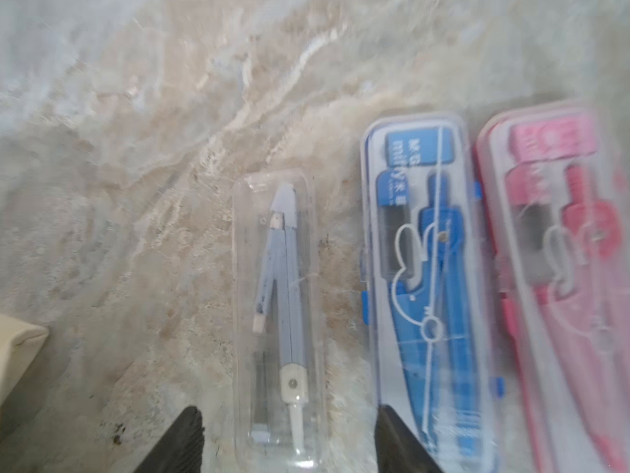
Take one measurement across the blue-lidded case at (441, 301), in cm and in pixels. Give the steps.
Physical span: about 5.6 cm
Opposite edges: (364, 309), (490, 297)
Apparent span = sqrt((490 - 364)^2 + (309 - 297)^2) = 127 px
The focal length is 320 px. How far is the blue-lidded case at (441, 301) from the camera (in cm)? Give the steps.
Depth = focal length * physical span / apparent span = 320 * 5.6 / 127 = 14.1 cm
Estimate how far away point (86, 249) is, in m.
0.21
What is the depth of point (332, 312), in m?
0.17
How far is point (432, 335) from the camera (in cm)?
14.0
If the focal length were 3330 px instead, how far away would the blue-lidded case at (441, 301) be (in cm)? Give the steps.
Depth = focal length * physical span / apparent span = 3330 * 5.6 / 127 = 146.8 cm
